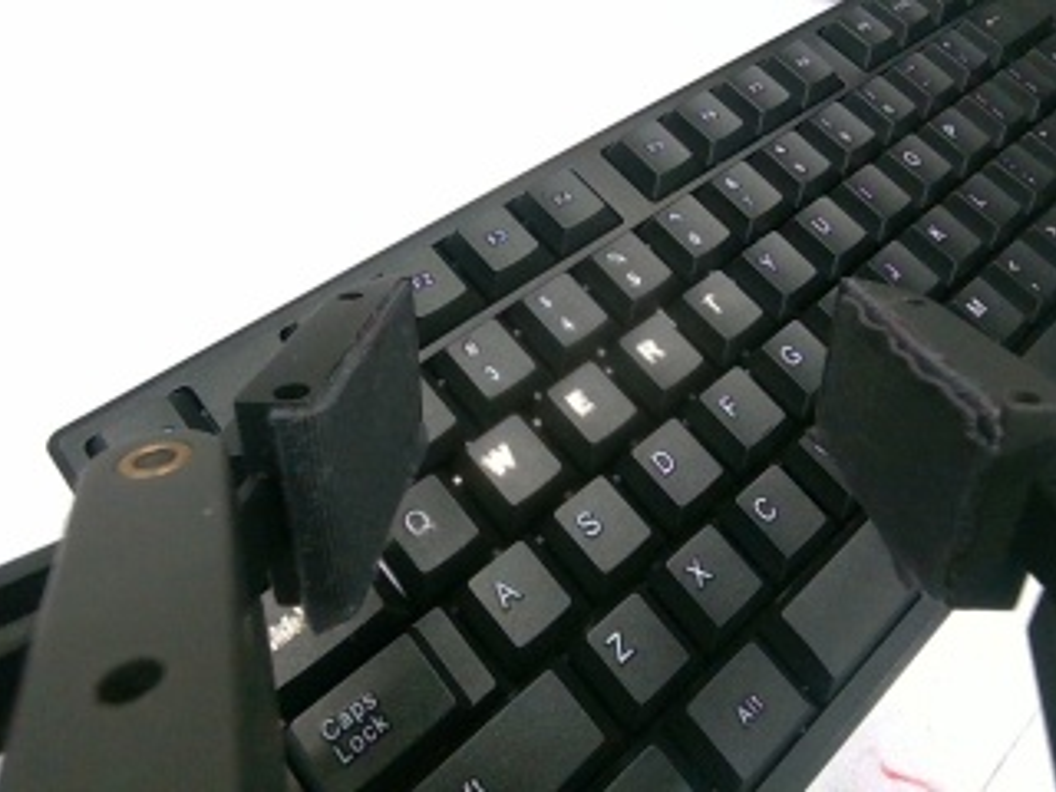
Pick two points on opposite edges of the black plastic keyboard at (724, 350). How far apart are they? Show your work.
Real size ≈ 13.1 cm
Edge pixels: (605, 133), (899, 667)
Apparent size = √((899 − 605)² + (667 − 133)²) = 610 px
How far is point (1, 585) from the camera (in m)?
0.067
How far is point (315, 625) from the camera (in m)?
0.082
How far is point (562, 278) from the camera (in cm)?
14.8
